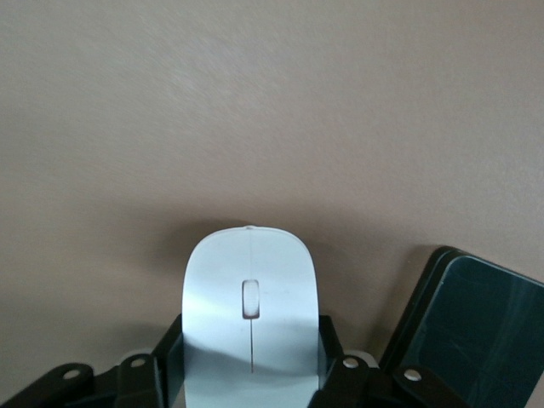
> Find the distance between the white oval mouse and the camera. Not visible? Then just say "skip".
The white oval mouse lies at roughly 13.8 cm from the camera.
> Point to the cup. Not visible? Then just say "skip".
skip
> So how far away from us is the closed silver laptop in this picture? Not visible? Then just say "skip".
skip
> I'd like the distance from the camera to the spot at 134,84.
From the lens, the spot at 134,84 is about 14.7 cm away.
> Please report the distance between the lens and the spot at 93,288.
Seen from the camera, the spot at 93,288 lies at a depth of 16.0 cm.
